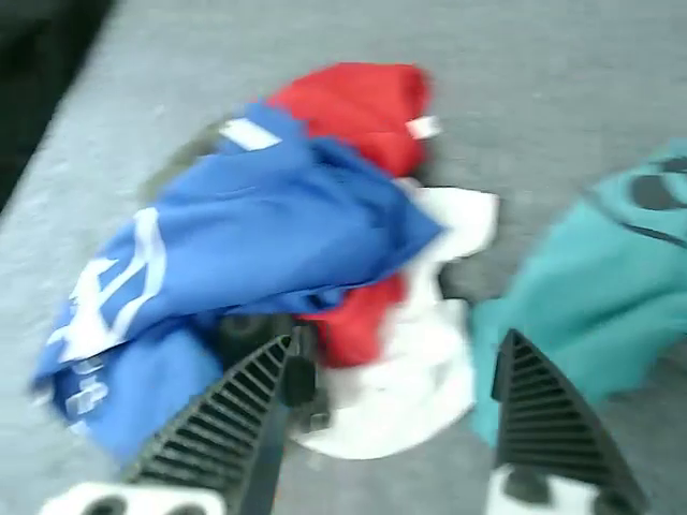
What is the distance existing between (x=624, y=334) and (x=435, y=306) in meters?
0.099

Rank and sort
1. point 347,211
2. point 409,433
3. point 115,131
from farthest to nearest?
point 115,131, point 409,433, point 347,211

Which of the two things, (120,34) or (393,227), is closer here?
(393,227)

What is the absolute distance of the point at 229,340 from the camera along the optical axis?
0.891ft

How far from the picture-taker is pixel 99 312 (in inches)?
10.21

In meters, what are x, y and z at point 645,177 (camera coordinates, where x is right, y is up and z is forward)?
(0.177, 0.047, 0.284)

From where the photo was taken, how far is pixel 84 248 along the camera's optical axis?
15.76 inches

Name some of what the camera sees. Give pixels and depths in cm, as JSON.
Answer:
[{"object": "teal shirt", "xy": [592, 291], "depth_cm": 26.4}, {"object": "dark drop", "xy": [44, 63], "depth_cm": 46.1}, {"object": "red shirt", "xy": [360, 106], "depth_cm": 35.4}, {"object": "white shirt", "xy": [418, 365], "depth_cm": 26.3}, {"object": "blue shirt", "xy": [247, 246], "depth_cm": 25.0}]

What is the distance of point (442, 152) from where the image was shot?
1.161 ft

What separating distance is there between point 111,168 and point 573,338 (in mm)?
381

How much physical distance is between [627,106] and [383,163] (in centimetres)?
17.9

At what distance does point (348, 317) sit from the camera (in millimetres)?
253

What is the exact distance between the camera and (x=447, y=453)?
11.45 inches

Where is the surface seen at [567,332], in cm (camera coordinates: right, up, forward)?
(12.2, -4.0, 26.3)

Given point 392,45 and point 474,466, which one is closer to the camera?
point 474,466

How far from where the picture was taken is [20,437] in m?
0.357

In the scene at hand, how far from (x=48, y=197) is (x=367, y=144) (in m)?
0.300

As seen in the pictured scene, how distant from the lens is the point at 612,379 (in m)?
0.259
